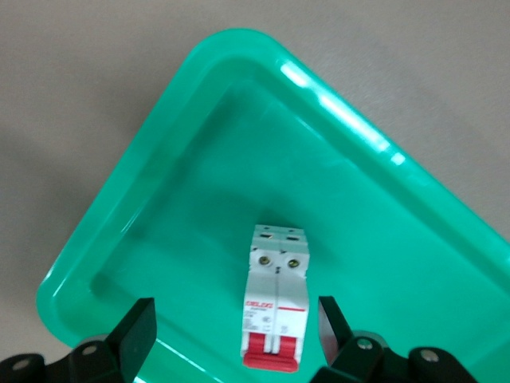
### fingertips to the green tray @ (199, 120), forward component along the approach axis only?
5.3 centimeters

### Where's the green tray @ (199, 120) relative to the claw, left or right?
left

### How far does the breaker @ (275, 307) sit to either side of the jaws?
right by 2.1 centimeters

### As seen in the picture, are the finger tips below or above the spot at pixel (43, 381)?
above

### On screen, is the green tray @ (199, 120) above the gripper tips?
yes

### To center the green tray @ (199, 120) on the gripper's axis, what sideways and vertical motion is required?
left by 2.7 centimeters and up by 10.2 centimeters

